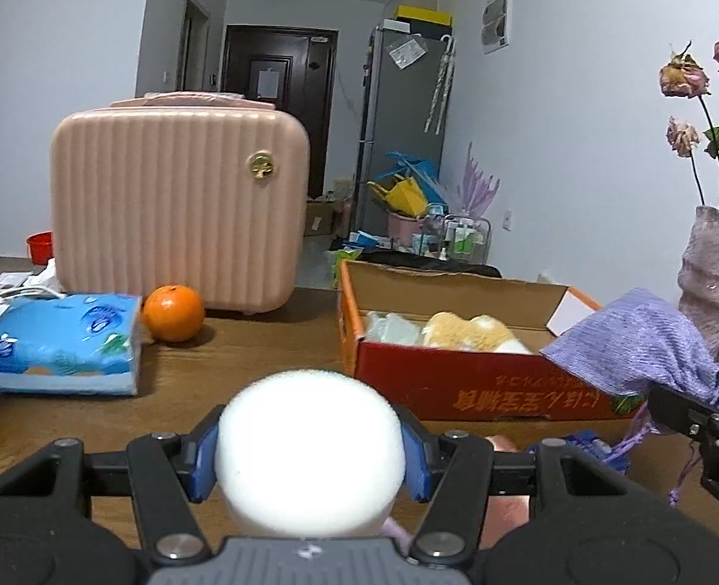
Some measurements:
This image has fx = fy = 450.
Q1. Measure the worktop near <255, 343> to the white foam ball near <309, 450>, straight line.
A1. about 1.2 ft

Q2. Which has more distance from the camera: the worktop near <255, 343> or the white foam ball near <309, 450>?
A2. the worktop

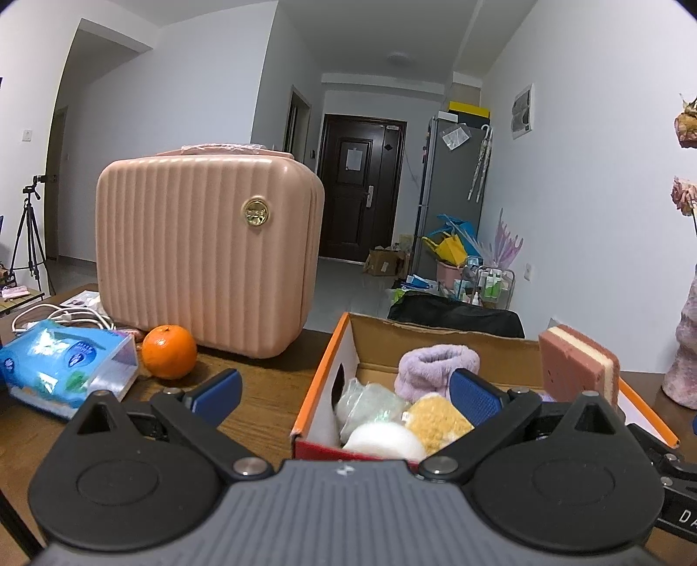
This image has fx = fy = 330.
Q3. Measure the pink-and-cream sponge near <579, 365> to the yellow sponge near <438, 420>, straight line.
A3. about 0.4 ft

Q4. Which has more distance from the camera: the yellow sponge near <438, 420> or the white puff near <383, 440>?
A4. the yellow sponge

